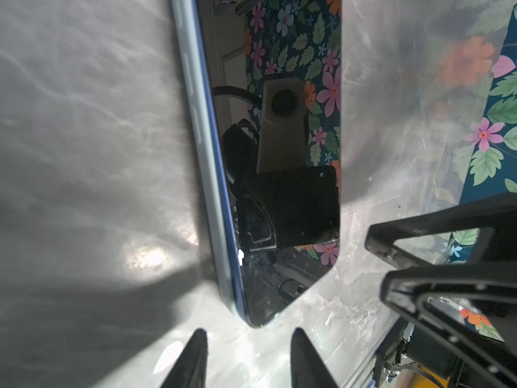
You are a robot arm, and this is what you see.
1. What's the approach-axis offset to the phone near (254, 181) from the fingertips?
~1.4 inches
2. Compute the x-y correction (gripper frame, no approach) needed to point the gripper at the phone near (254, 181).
right by 0.1 inches, up by 1.9 inches
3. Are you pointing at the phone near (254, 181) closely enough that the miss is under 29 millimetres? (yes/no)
no
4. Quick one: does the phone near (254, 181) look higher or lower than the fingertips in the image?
higher
